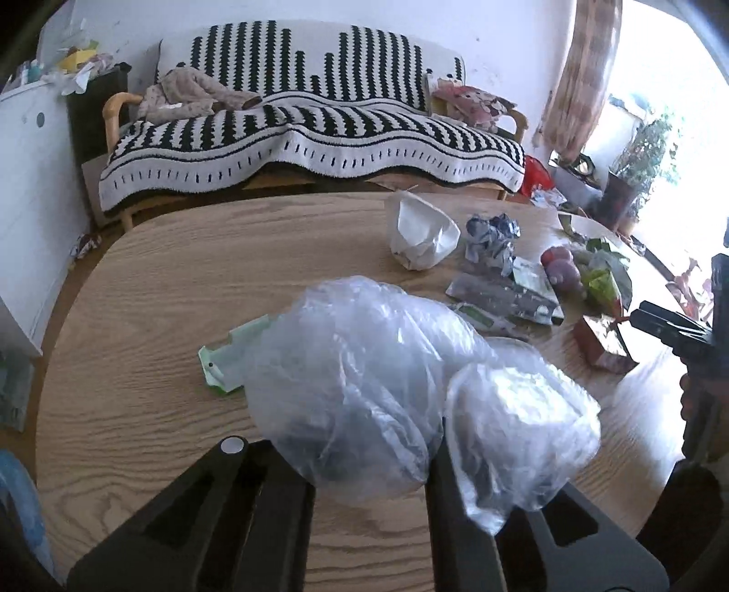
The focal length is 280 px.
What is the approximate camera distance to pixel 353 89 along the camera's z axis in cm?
105.2

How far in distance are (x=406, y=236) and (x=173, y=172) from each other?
73.6 centimetres

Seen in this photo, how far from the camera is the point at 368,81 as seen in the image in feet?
3.48

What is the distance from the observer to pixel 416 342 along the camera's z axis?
82mm

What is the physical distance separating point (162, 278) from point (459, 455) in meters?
0.28

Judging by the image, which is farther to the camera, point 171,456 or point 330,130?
point 330,130

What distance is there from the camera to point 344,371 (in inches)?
2.84

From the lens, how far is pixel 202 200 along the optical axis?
0.68 meters

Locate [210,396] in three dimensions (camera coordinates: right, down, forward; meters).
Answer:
(-0.102, 0.066, 0.154)

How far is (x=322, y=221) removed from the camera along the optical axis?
322 mm

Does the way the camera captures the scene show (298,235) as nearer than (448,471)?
No

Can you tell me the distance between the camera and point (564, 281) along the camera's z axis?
0.28m

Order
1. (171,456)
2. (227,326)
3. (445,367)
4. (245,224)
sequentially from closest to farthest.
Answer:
(445,367) < (171,456) < (227,326) < (245,224)

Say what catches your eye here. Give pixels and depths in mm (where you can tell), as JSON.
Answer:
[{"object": "crumpled clear plastic bag", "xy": [365, 378]}, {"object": "wooden table", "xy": [151, 283], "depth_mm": 212}, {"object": "pale green plastic tray", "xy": [228, 360], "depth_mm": 155}]

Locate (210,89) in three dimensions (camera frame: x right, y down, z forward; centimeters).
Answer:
(-61.8, -81.9, 75.6)

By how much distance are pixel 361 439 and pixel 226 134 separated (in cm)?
83.5

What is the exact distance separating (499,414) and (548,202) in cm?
271.5

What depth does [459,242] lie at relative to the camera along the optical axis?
337 millimetres
